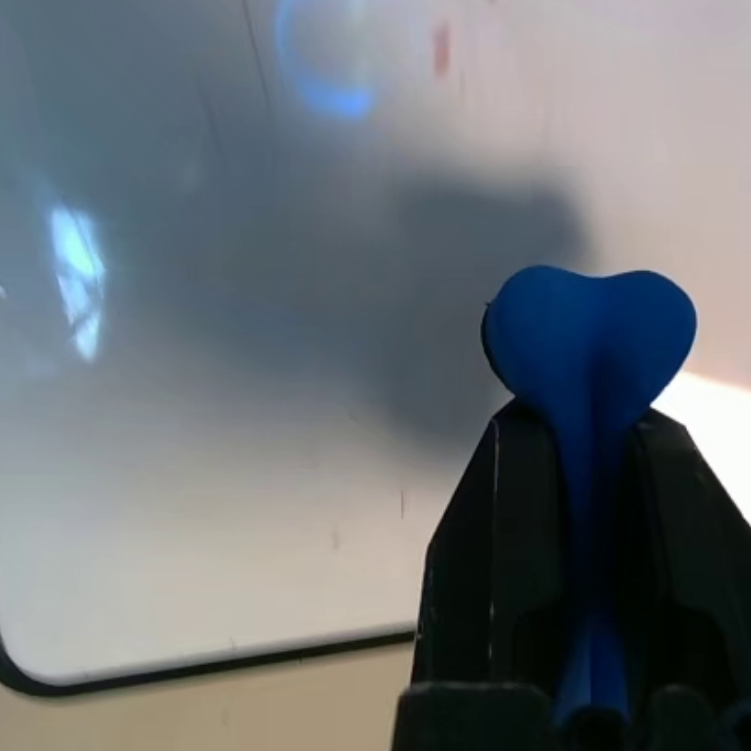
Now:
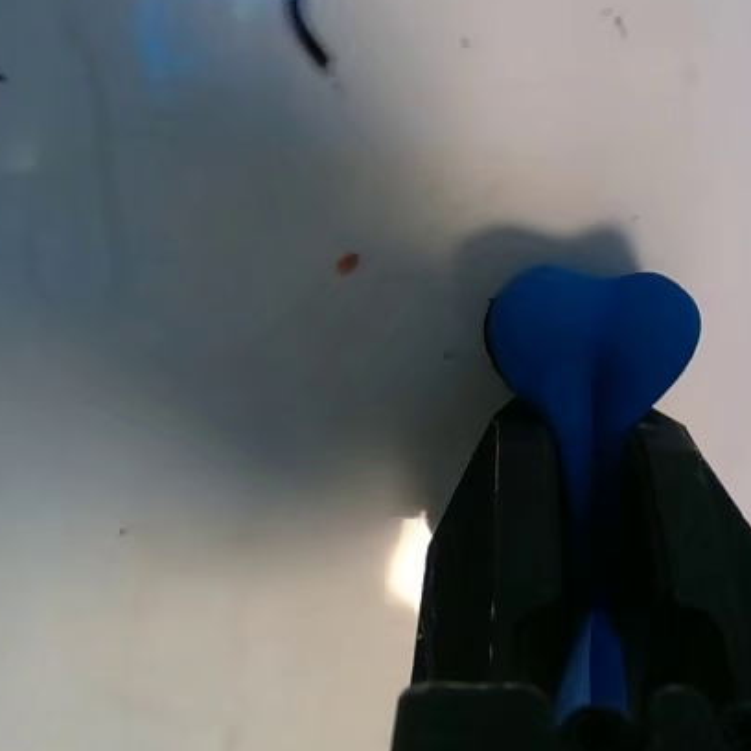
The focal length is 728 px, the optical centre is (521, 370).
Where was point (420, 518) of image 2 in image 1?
hidden
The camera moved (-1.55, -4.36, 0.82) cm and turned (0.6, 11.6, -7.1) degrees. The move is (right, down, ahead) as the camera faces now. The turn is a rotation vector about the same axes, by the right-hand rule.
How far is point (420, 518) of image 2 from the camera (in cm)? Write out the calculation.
In image 1: hidden, so can't triangulate
Depth by eye ≈ 14.1 cm
